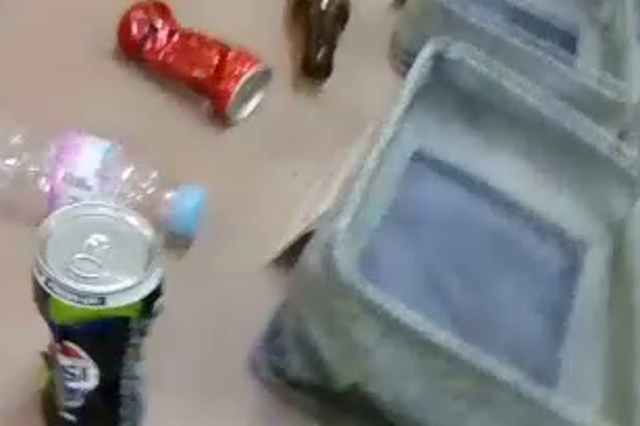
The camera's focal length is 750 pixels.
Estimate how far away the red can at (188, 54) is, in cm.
59.8
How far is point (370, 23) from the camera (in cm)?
69.9
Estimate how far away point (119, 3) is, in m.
0.636
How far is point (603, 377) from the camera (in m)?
0.473
